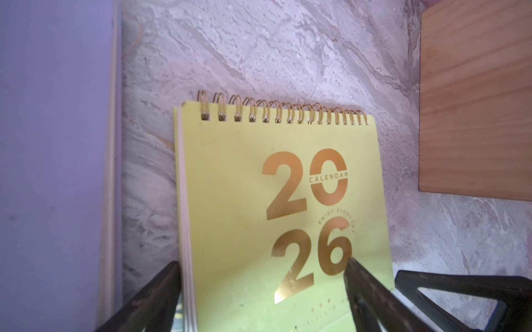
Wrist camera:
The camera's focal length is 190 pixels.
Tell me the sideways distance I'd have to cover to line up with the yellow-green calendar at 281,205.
right by 1.0 centimetres

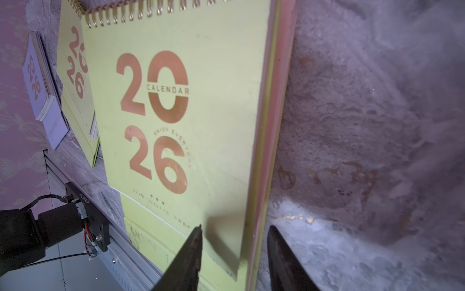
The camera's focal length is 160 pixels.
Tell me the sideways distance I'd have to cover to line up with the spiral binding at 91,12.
left by 10.3 centimetres

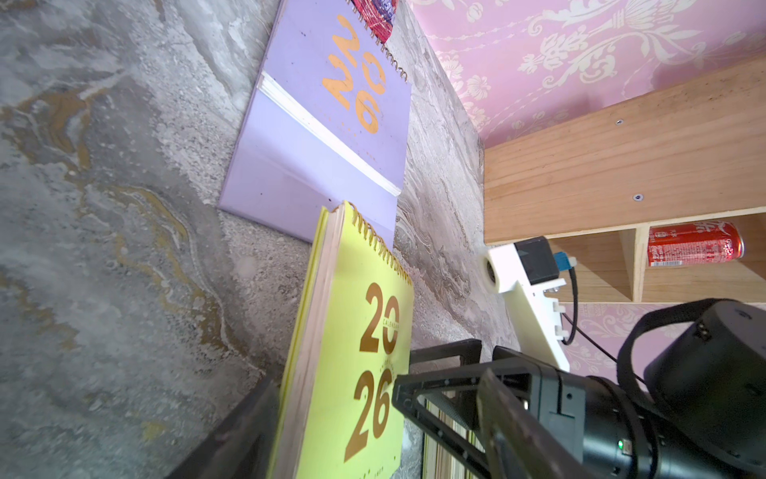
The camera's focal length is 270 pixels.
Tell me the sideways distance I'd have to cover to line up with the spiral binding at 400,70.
right by 2.3 centimetres

